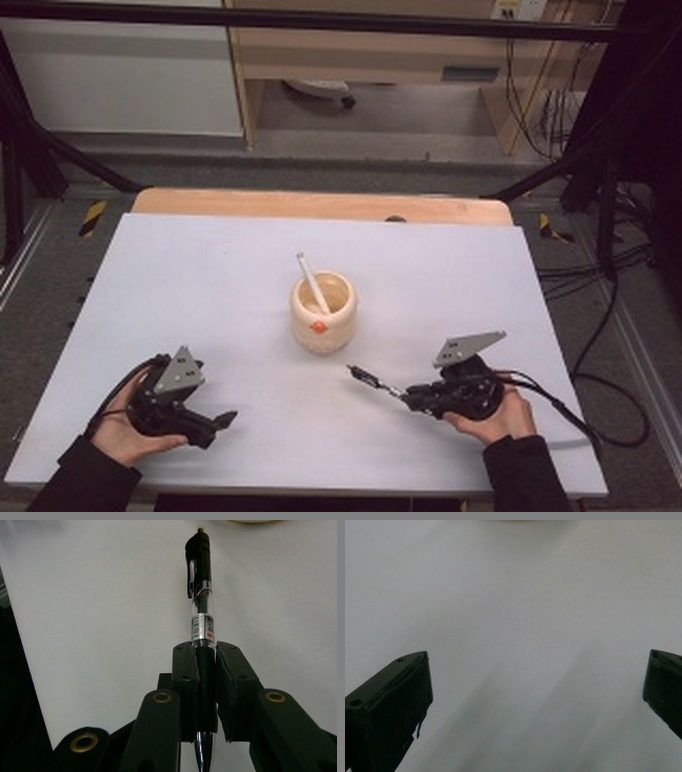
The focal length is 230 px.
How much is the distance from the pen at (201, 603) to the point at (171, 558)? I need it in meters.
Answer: Looks like 0.108 metres.
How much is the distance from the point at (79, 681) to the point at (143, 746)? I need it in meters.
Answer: Looks like 0.134 metres.
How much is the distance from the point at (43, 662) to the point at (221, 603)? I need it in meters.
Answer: Looks like 0.145 metres.
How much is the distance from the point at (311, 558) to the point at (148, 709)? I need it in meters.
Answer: Looks like 0.170 metres.
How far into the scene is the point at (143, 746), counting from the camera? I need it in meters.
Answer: 0.051 metres from the camera.
